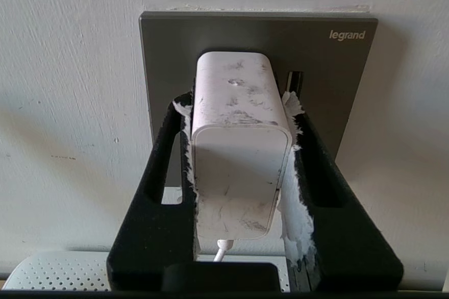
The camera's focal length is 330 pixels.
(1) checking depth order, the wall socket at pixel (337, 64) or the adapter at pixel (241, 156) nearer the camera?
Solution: The adapter
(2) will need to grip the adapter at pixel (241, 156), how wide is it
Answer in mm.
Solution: 29mm
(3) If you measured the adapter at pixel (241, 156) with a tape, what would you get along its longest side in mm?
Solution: 72mm
